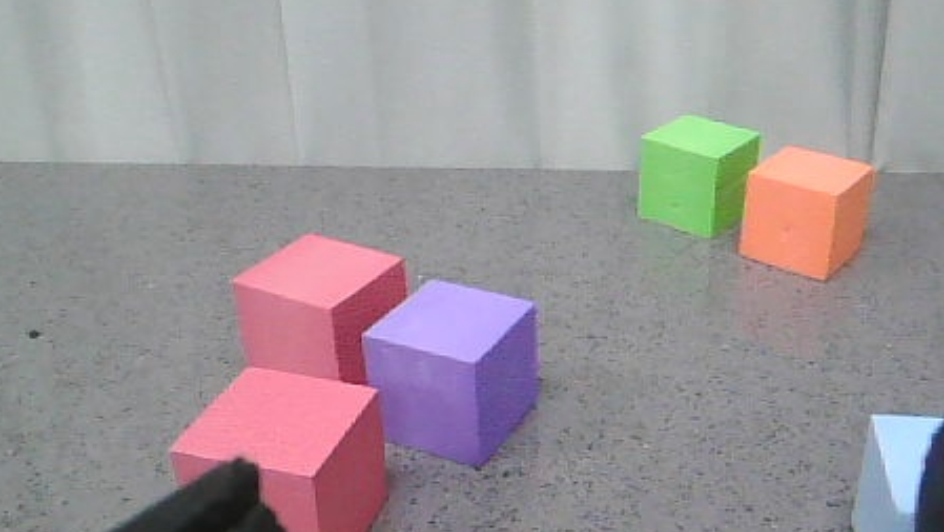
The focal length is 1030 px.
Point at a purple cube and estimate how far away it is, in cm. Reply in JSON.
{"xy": [453, 366], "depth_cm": 45.9}
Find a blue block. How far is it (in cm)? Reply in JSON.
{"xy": [894, 512], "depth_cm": 38.4}
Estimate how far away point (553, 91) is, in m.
0.77
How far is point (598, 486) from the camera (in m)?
0.48
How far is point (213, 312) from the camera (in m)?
0.60
